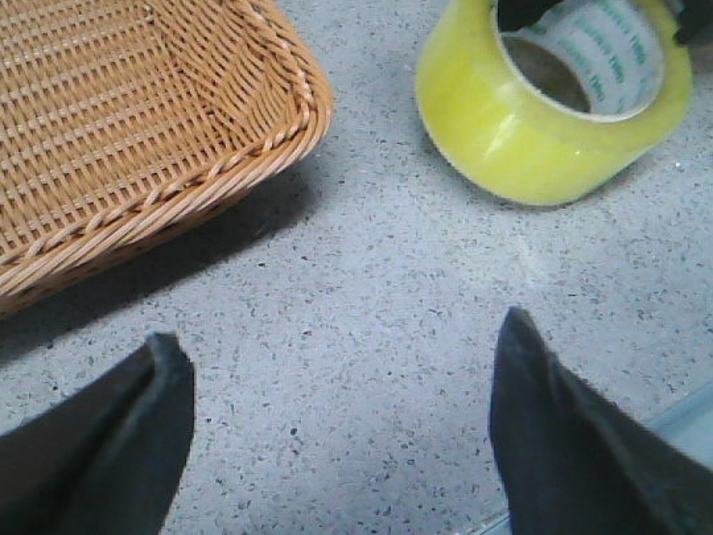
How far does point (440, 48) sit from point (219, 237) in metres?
0.13

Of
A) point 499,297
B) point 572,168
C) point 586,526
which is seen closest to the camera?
point 586,526

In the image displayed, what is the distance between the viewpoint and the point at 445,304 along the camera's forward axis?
0.938ft

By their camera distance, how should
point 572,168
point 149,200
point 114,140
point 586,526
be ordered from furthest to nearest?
point 114,140
point 572,168
point 149,200
point 586,526

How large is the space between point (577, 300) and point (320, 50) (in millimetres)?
199

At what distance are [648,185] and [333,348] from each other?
0.568ft

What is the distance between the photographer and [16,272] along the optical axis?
0.727 ft

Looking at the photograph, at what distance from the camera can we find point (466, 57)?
259 millimetres

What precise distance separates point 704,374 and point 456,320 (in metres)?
0.10

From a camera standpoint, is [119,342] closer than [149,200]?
No

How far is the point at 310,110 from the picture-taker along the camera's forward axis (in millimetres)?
256

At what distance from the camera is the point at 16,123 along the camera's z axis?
326mm

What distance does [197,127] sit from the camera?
0.32 m

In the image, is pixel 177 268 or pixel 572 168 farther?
pixel 177 268

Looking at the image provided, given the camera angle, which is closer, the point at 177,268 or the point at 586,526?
the point at 586,526

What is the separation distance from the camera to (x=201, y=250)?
0.988ft

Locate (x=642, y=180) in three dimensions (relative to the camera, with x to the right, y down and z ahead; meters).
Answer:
(0.140, -0.043, 0.316)

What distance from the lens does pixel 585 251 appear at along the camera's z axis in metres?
0.30

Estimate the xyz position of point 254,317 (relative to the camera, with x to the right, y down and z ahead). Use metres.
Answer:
(-0.045, 0.022, 0.284)

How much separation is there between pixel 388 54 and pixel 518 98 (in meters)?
0.14

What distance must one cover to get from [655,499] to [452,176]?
0.852 ft

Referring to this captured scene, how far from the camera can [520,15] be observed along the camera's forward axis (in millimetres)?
288

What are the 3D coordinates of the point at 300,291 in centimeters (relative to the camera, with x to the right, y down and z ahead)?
(-2.5, 1.1, 29.0)
